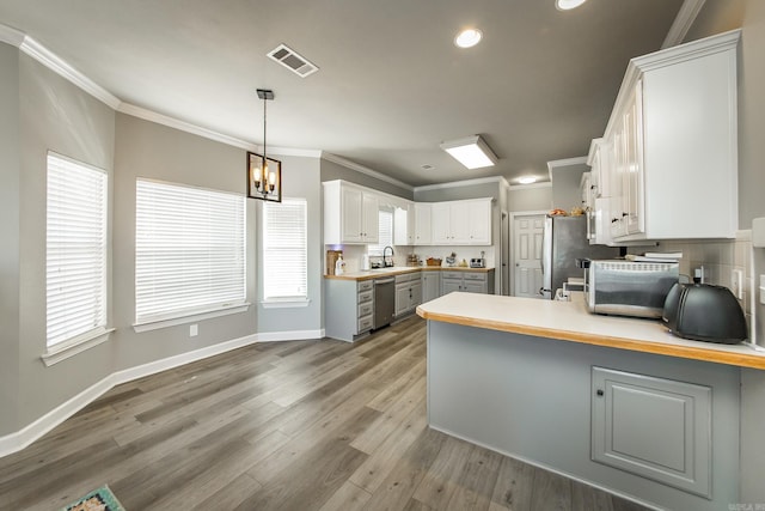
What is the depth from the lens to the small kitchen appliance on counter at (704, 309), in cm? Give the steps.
Opposite edges: (663, 307), (745, 318)
True span across the line of sight ≈ 36.1 cm
Span in pixels = √((745 - 663)² + (318 - 307)²) = 83 px
Focal length ≈ 290 px
Distance from the camera = focal length · true span / span in pixels = 290 · 36.1 / 83 = 126.1 cm
